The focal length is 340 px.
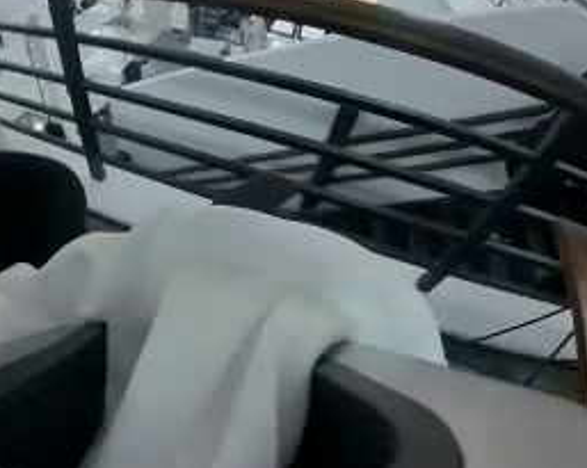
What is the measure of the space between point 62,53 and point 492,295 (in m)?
1.891

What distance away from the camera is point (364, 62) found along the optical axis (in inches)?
83.91

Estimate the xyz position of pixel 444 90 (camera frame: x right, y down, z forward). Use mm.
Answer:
(1064, -919, 2241)

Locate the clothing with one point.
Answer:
[197, 384]

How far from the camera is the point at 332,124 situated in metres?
2.546

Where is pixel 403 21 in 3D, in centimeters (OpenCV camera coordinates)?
(25.4, -42.6, 65.4)

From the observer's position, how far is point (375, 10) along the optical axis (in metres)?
0.650

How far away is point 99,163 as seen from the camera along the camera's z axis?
1239mm

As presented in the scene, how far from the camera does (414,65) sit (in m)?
2.118

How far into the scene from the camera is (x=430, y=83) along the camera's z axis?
2.207m

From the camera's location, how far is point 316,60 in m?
2.126

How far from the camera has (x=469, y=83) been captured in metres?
2.173

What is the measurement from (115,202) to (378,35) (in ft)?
3.764
